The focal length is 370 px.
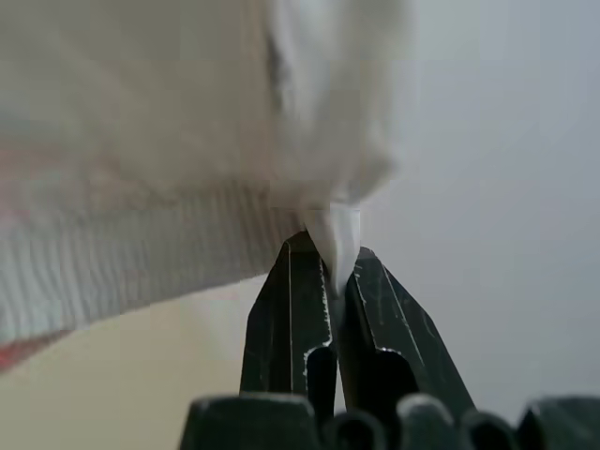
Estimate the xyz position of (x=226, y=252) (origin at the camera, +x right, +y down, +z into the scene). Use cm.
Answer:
(-1.9, 0.8, 10.3)

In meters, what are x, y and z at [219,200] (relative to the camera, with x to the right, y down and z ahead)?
(-0.021, -0.006, 0.100)

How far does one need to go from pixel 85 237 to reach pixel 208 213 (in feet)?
0.12

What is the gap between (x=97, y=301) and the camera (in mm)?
105

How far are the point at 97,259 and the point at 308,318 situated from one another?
72 mm

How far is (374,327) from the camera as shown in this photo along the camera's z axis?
0.06m

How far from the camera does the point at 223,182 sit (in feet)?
0.32

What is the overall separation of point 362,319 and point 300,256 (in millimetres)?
17

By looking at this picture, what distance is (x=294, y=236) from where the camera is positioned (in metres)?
0.08

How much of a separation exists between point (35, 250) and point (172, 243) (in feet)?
0.12

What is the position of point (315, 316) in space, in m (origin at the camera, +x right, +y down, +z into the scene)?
(0.003, 0.016, 0.063)

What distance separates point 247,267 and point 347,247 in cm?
3.9

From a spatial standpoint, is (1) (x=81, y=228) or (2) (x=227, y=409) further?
(1) (x=81, y=228)

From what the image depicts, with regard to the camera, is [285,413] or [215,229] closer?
[285,413]

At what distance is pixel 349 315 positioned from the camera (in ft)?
0.22

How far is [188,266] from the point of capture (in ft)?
0.34

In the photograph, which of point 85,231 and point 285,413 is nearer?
point 285,413

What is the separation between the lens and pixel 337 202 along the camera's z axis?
2.98 inches

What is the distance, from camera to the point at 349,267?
0.07 meters

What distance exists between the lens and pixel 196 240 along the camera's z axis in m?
0.10
